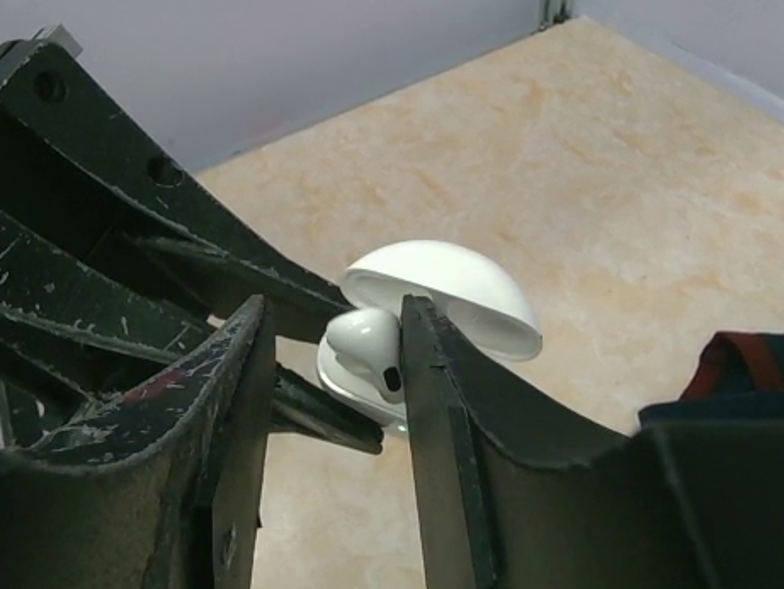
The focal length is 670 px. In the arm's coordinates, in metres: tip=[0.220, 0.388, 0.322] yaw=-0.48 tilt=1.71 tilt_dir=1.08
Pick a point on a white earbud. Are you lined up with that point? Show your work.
White earbud: pixel (363, 336)
Spot straight below the gripper: (344, 317)
Offset right in the image ≈ 0.004 m
Offset up in the image ≈ -0.006 m
Image right, in the arm's axes = (cos(yaw), sin(yaw)) = (cos(-0.48), sin(-0.48)) = (0.887, -0.462)
Image up, in the arm's axes = (-sin(yaw), cos(yaw)) = (0.462, 0.887)
Move = offset right · image right + offset up · image up = 0.004 · (0.887, -0.462) + (-0.006) · (0.462, 0.887) = (0.001, -0.007) m
New position = tip + move = (0.220, 0.388) + (0.001, -0.007) = (0.221, 0.381) m
Length of the move = √(0.001² + (-0.007)²) = 0.007 m
Lined up (within 0.02 m)? 0.007 < 0.02, so yes
